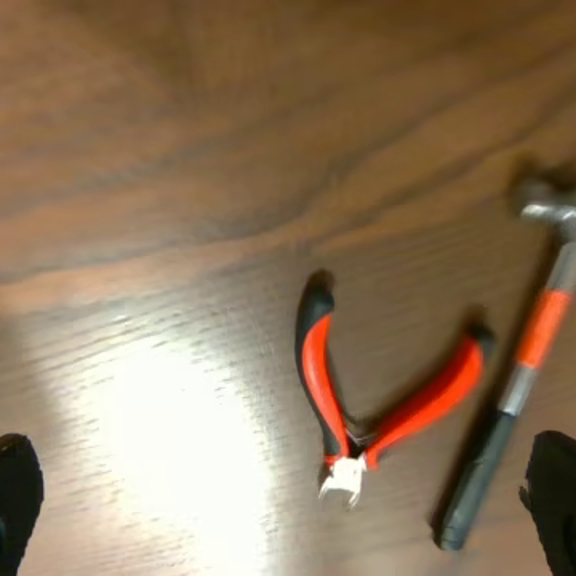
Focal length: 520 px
(1) How far apart sideways are the gripper tips and the orange grip located at (554, 303), and in what direction?
[1] 11.6 cm right
[2] 11.6 cm left
Solution: [1]
(2) Distance the end effector must still advance to draw even with the orange grip located at (554, 303)?
[1] 8.3 cm
[2] 12.2 cm
Solution: [2]
(3) What forward distance along the gripper's axis separates the fingertips from the pliers?
[1] 17.4 cm
[2] 10.8 cm
Solution: [2]
(4) Looking at the image, does the pliers sit to the right of the end effector?
[1] No
[2] Yes
Solution: [2]
